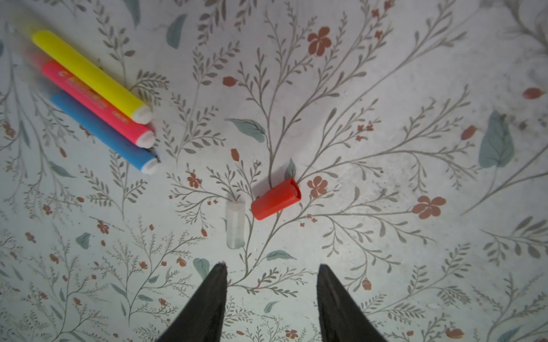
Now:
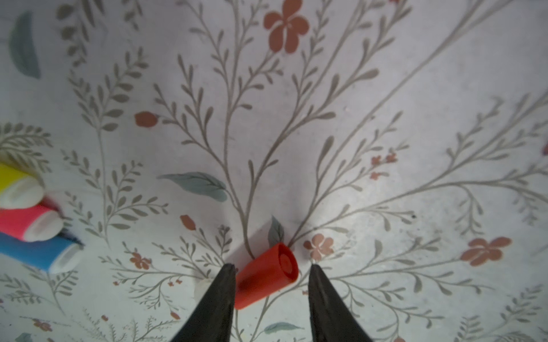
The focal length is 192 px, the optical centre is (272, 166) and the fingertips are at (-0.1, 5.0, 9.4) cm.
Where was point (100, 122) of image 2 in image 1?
[201, 79]
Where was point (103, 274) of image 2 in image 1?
[164, 187]
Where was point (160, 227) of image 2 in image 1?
[215, 155]
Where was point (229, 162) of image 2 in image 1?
[271, 116]
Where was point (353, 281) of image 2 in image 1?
[337, 219]
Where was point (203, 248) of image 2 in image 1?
[239, 176]
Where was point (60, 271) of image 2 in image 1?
[138, 178]
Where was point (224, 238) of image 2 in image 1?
[255, 170]
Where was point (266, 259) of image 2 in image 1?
[281, 189]
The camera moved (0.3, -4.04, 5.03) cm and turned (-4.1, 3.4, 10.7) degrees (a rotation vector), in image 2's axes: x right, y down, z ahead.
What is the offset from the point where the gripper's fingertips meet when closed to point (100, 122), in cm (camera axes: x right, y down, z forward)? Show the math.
Same point in image 1: (201, 79)
Lens distortion: small
With the camera's turn undone = (201, 79) rotated by (4.1, -3.4, -10.7) degrees = (168, 76)
Parallax in x = 168 - 100 = 68 px
Pixels from centre = 168 - 272 = -104 px
Depth = (focal length * move right - pixels from centre * move ahead) / parallax = (192 * 0.3 - (-104) * 5.03) / 68 = (57.6 - (-523.12)) / 68 = 580.72 / 68 = 8.5 cm
Right of the camera ~ -7.7 cm
Down from the camera ~ -1.8 cm
From the fingertips = (right, down, depth) - fingertips = (-7.7, -1.8, 8.5) - (-0.1, 5.0, 9.4) = (-7.6, -6.8, -0.9) cm
Is that point where the fingertips would close? no
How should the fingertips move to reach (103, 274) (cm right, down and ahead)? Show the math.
Same point in image 1: (164, 187)
Lens distortion: small
With the camera's turn undone = (164, 187) rotated by (4.1, -3.4, -10.7) degrees = (154, 195)
Parallax in y = 195 - 274 = -79 px
Pixels from centre = 195 - 166 = 29 px
Depth = (focal length * move down - pixels from centre * move ahead) / parallax = (192 * (-4.04) - 29 * 5.03) / (-79) = (-775.68 - 145.87) / (-79) = -921.55 / (-79) = 11.7 cm
Right of the camera ~ -10.3 cm
Down from the camera ~ 6.2 cm
From the fingertips = (right, down, depth) - fingertips = (-10.3, 6.2, 11.7) - (-0.1, 5.0, 9.4) = (-10.2, 1.2, 2.3) cm
Is that point where the fingertips would close? no
